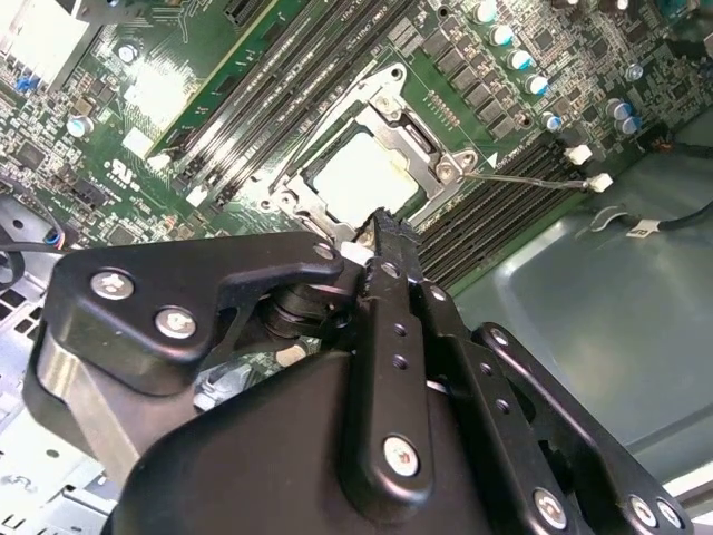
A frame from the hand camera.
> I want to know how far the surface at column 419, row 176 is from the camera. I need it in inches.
8.8in
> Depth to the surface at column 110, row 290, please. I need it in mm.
68mm
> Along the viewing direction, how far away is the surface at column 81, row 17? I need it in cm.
14.1cm
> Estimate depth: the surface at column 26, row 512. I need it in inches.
9.4in
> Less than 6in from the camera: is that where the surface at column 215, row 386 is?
No
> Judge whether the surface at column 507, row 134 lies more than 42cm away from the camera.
No
